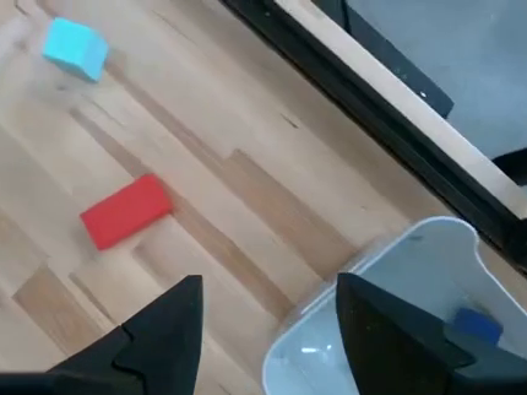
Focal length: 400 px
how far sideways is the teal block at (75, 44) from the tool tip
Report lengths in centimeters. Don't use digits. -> left by twelve centimetres
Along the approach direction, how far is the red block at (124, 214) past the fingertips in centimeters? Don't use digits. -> eighteen centimetres
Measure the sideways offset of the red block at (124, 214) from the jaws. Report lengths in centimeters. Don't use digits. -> left by nine centimetres
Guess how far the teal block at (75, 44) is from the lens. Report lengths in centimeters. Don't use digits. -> twenty-eight centimetres
